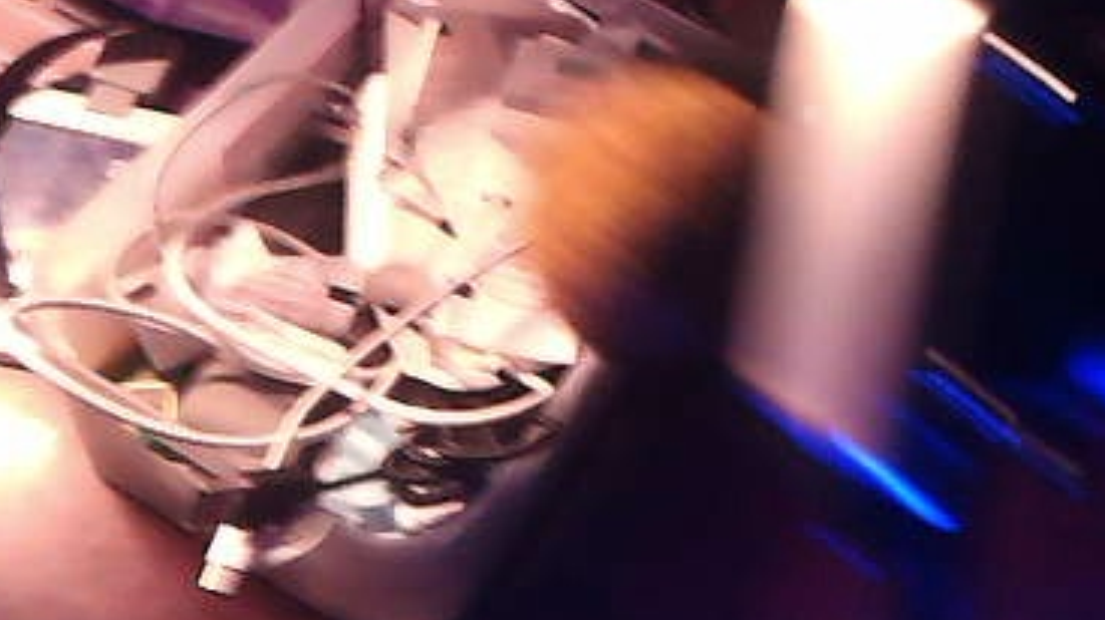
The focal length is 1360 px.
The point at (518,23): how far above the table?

0.091 m

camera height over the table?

0.437 m

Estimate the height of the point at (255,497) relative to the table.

0.101 m

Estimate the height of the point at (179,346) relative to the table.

0.059 m

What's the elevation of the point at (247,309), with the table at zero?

0.059 m

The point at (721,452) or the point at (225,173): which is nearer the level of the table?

the point at (721,452)

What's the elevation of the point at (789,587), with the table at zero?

0.000 m

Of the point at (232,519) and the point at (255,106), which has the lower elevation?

the point at (255,106)

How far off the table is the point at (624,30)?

0.089 m

